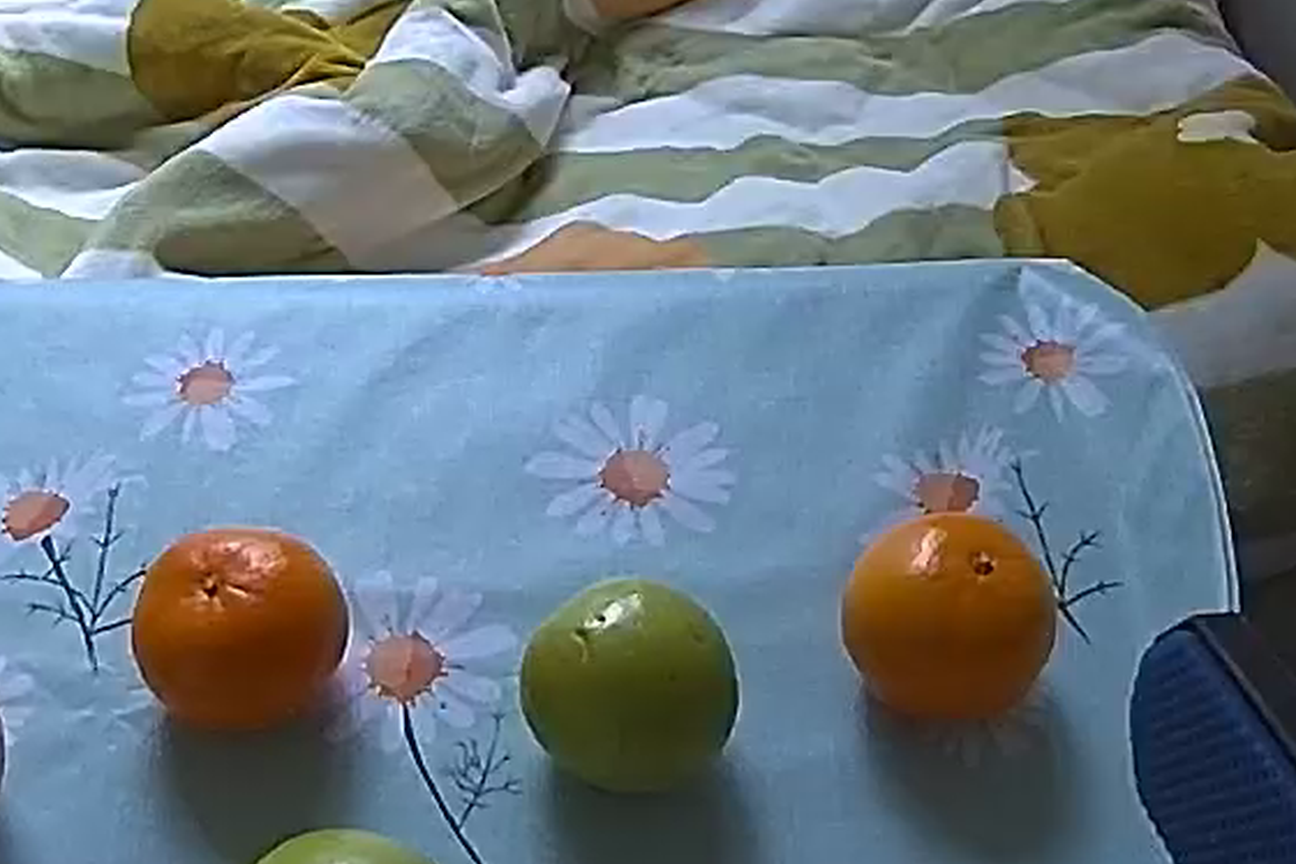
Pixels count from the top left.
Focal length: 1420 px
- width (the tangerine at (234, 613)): 0.057 m
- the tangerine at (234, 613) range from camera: 0.350 m
